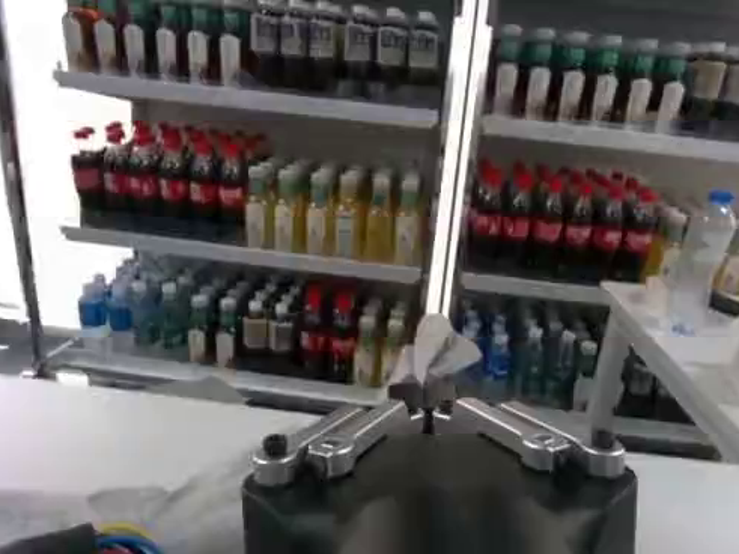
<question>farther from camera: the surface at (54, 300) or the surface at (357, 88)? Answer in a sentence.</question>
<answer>Comparing the surface at (357, 88) and the surface at (54, 300), the more distant object is the surface at (54, 300).</answer>
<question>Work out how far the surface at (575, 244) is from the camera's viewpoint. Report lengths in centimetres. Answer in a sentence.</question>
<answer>The camera sees the surface at (575, 244) at a depth of 112 cm.</answer>
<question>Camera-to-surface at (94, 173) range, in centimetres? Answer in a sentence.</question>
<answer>In this image, the depth of the surface at (94, 173) is roughly 125 cm.</answer>
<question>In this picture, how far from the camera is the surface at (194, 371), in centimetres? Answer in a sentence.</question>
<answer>In camera coordinates, the surface at (194, 371) has a depth of 131 cm.</answer>
